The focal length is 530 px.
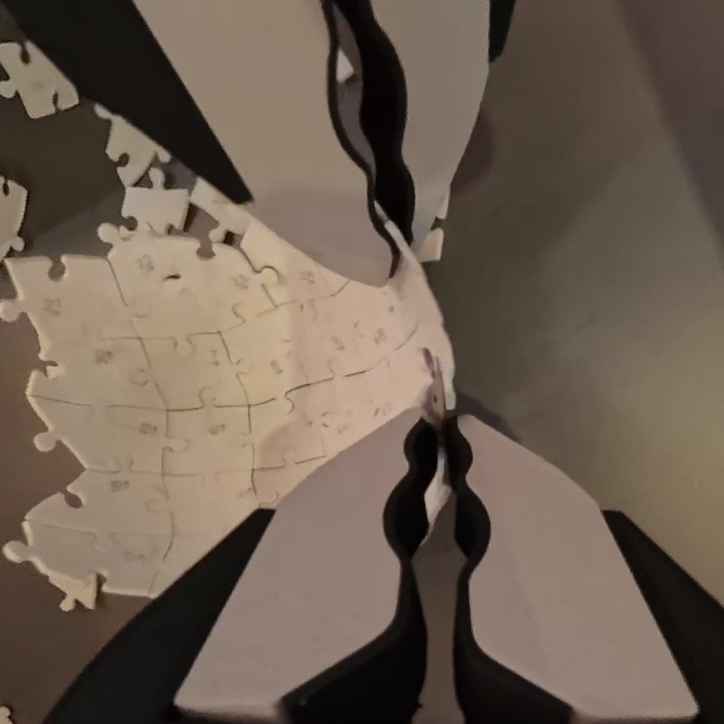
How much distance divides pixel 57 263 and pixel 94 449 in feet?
0.183

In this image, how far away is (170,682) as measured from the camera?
0.063 meters

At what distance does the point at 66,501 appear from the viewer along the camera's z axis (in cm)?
16.7

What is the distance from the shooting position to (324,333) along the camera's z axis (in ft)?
0.631

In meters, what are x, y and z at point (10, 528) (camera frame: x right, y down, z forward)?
(-0.159, 0.081, 0.262)

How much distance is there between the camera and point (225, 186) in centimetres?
11.2

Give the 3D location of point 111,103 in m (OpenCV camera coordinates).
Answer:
(-0.036, -0.036, 0.096)

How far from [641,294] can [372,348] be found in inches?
3.58

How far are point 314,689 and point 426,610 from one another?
0.147 metres

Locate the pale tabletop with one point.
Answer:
(664, 344)

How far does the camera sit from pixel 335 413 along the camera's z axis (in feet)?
0.635

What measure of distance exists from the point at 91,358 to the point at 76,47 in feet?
0.372

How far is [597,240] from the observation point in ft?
0.583

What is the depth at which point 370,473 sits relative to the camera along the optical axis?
0.101 m

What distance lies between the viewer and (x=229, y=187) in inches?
4.44
